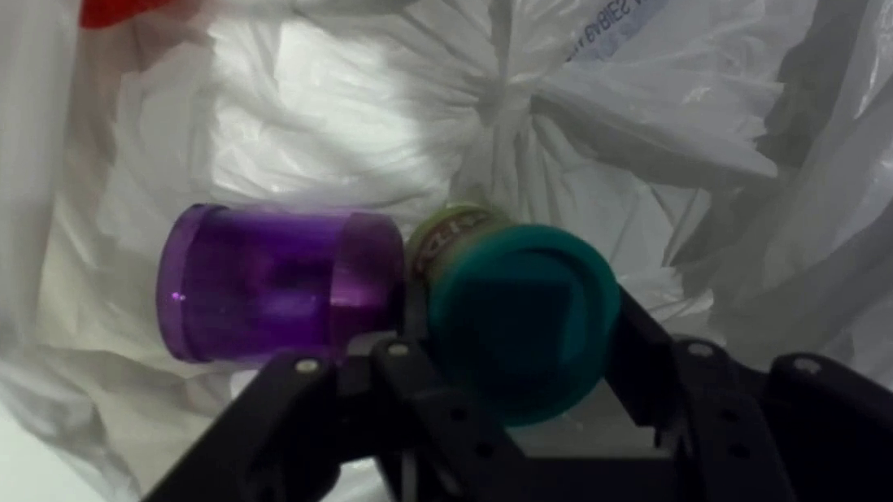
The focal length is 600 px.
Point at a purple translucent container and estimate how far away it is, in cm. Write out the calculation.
Location: (280, 287)
Edge pixels: (157, 283), (402, 287)
Size in the image = √((402 - 157)² + (287 - 283)²) = 245 px
Real size ≈ 5.9 cm
Depth = focal length · real size / size in the image = 600 · 5.9 / 245 = 14.4 cm
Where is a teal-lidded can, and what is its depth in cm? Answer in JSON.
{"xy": [531, 290], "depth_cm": 14.3}
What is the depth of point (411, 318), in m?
0.142
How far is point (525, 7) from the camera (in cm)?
17.1
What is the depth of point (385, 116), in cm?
17.8
